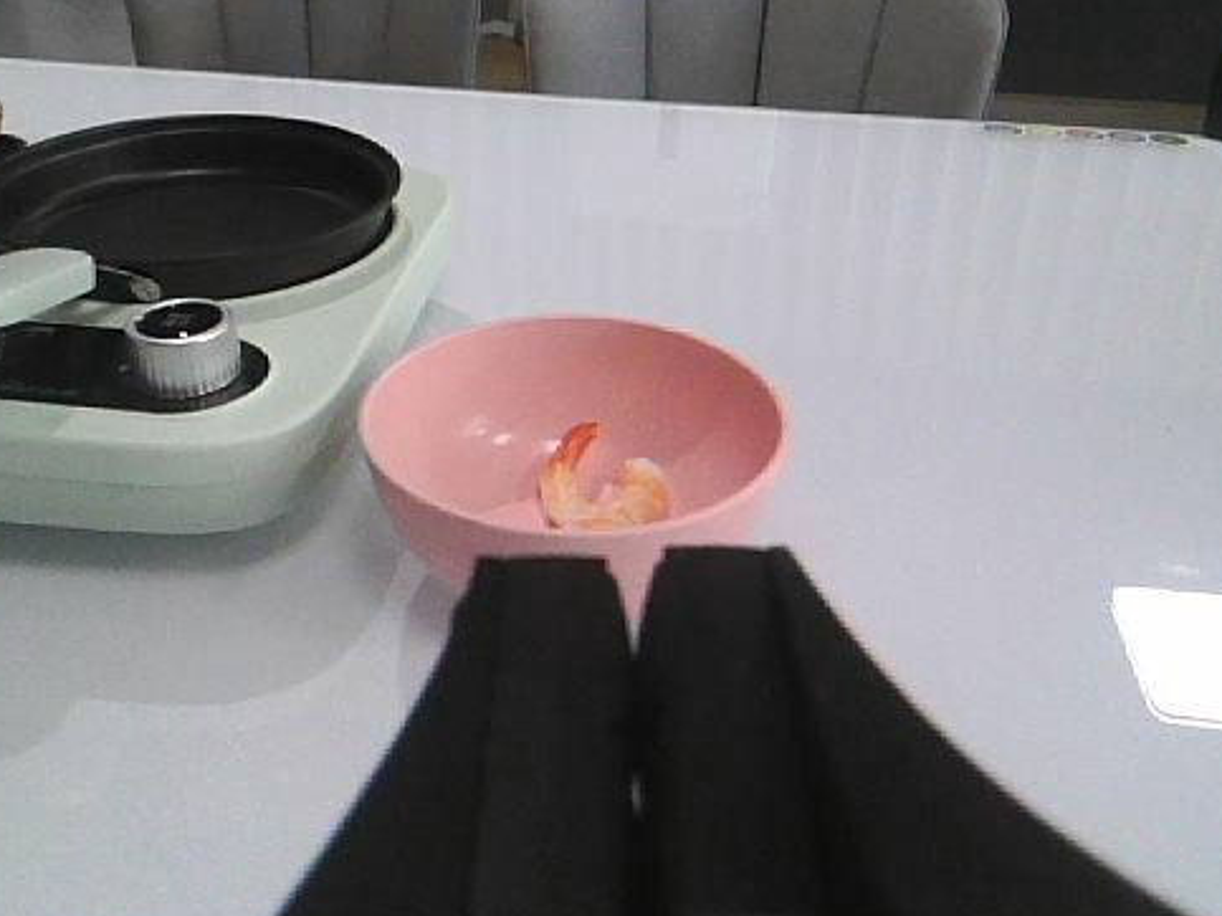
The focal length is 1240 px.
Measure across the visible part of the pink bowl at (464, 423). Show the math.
True span ≈ 12.2 cm
Edge pixels: (360, 423), (770, 487)
Span in the image = sqrt((770 - 360)^2 + (487 - 423)^2) = 415 px
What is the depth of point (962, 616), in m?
0.397
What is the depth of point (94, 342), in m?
0.408
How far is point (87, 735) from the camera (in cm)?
34.0
